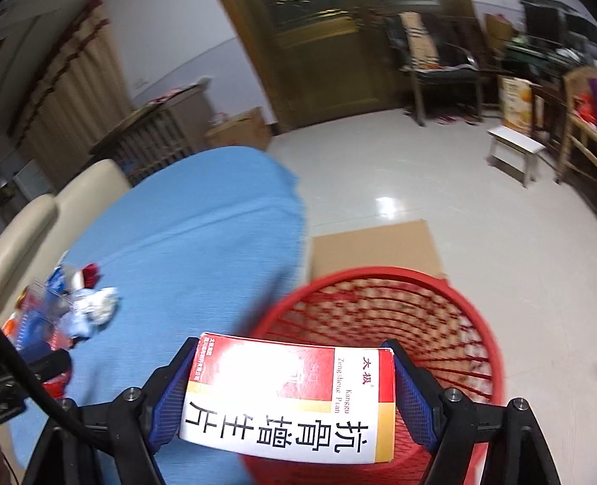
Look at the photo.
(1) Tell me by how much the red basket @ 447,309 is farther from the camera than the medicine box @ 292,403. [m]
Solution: That's about 0.14 m.
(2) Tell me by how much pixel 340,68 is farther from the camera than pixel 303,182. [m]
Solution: That's about 0.39 m.
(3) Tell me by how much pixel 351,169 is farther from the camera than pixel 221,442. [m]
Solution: That's about 1.51 m.
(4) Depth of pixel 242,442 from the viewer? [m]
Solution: The depth is 0.07 m.
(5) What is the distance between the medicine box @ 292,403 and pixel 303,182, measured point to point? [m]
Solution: Roughly 1.63 m in a straight line.
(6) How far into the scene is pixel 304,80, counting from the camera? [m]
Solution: About 2.16 m.
